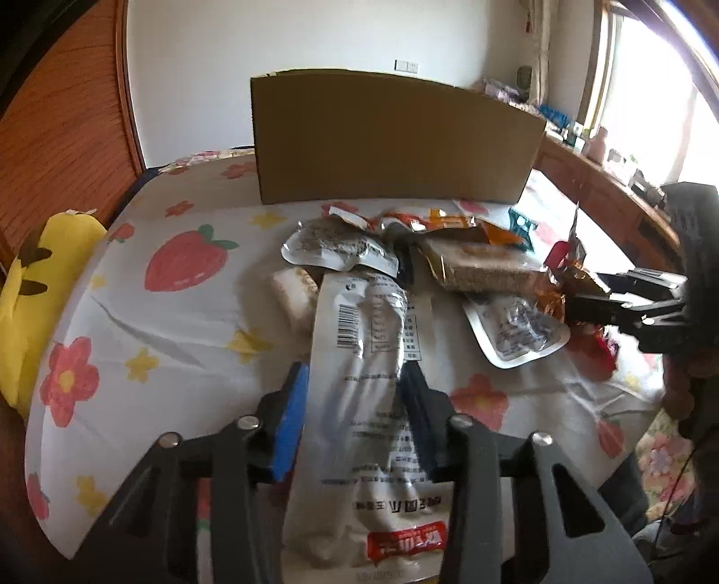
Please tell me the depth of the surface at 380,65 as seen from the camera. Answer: 53.9 inches
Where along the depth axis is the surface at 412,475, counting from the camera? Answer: 3.7 inches
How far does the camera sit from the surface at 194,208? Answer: 9.4 inches
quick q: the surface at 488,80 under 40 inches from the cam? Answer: No
